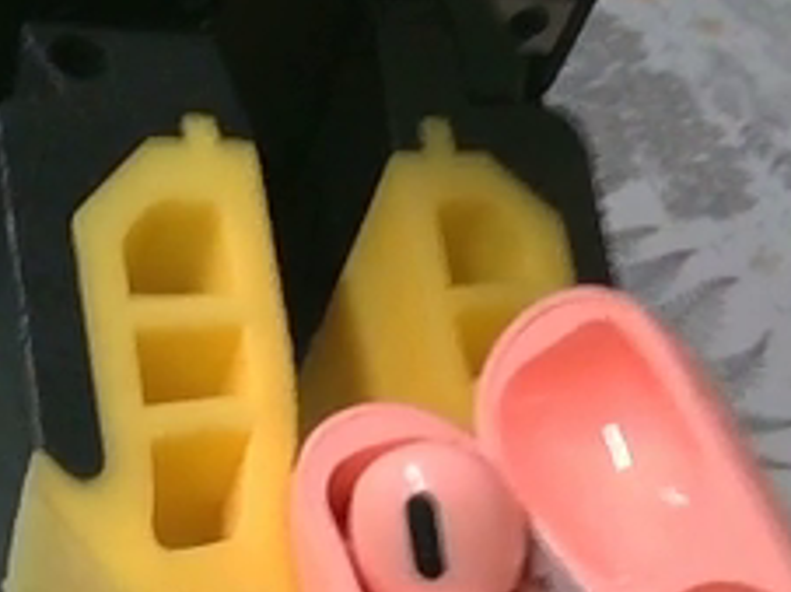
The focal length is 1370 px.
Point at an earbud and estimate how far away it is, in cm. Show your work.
Pixel: (432, 523)
Endpoints: (351, 560), (526, 560)
Span in the image = 526 - 351 = 175 px
True span: about 1.5 cm
Distance = focal length * true span / span in the image = 1370 * 1.5 / 175 = 11.7 cm
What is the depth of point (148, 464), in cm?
12.4
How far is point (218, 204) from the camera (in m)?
0.133
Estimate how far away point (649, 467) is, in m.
0.124
